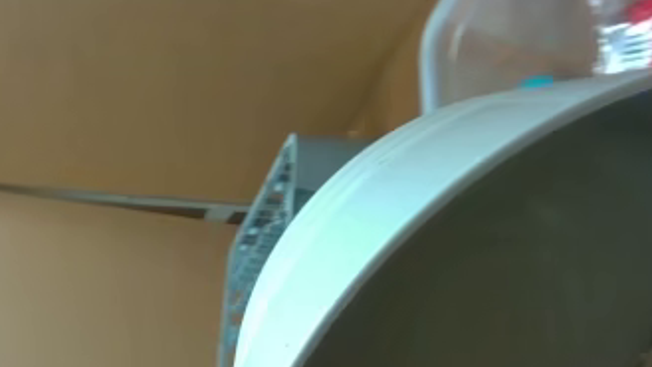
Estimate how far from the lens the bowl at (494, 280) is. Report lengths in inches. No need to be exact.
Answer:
Looks like 5in.
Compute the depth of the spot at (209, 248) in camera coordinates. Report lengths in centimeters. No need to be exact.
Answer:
114cm.
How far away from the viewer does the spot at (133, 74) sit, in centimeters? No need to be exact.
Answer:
Estimated at 75cm.
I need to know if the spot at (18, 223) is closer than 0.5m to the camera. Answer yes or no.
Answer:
no
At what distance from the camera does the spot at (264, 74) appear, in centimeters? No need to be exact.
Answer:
Looks like 76cm.
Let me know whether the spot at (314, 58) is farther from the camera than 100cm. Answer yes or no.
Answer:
no
